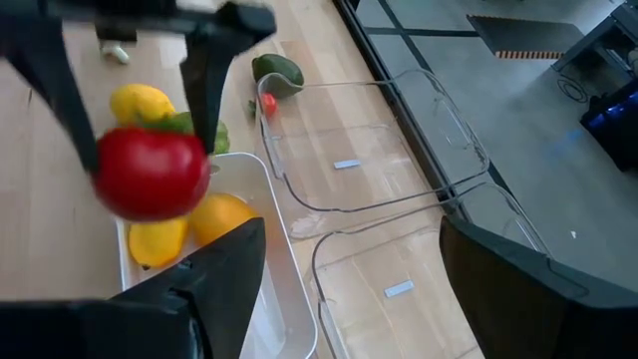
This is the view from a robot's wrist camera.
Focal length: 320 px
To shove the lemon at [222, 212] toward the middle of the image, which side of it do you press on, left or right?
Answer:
Left
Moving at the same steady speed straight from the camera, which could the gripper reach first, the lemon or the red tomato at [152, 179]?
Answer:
The red tomato
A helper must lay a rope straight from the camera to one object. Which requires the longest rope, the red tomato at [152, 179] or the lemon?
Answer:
The lemon
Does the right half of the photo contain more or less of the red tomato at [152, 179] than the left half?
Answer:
Less
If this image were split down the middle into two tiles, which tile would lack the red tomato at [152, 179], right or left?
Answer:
Right
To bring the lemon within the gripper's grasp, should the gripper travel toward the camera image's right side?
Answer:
No
